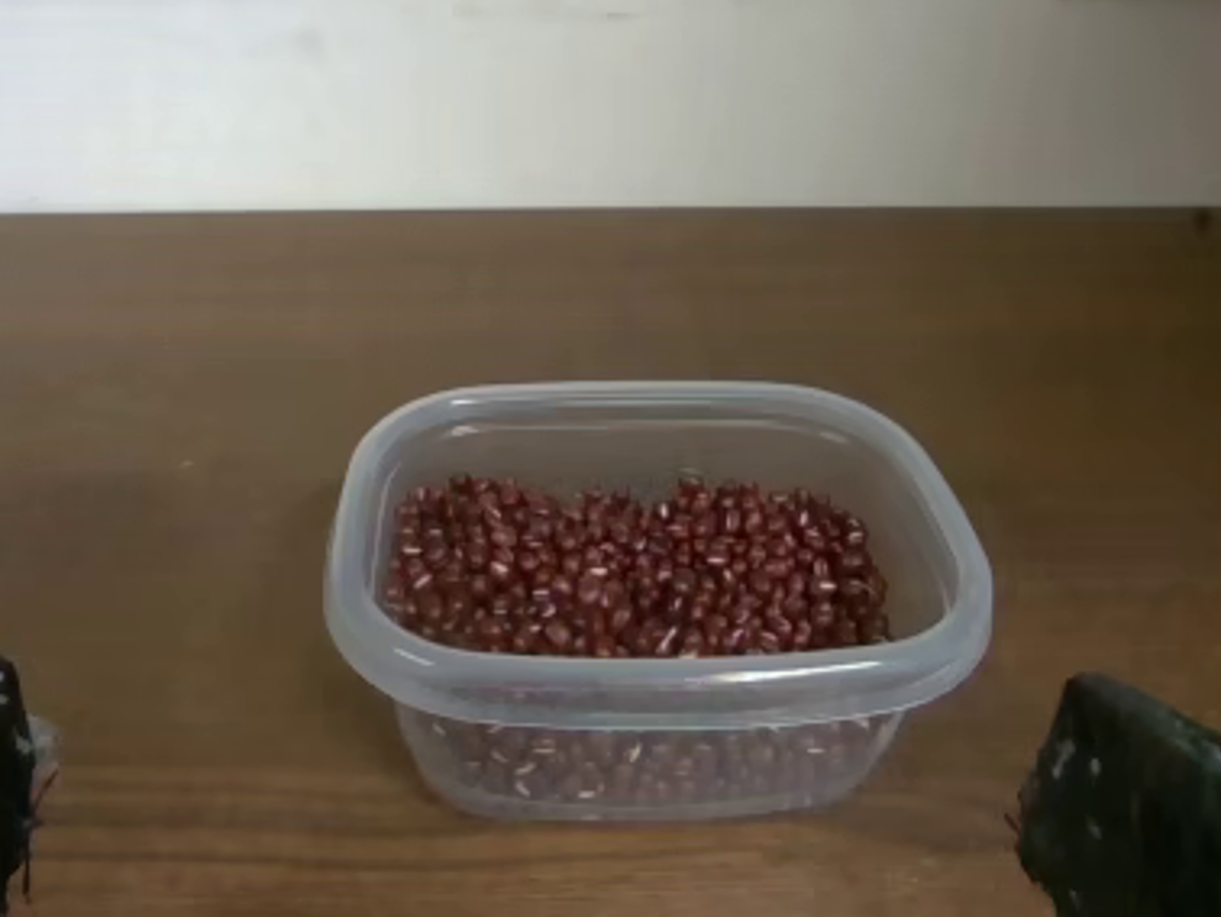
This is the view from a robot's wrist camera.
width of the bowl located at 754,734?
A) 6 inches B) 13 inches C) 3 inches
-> A)
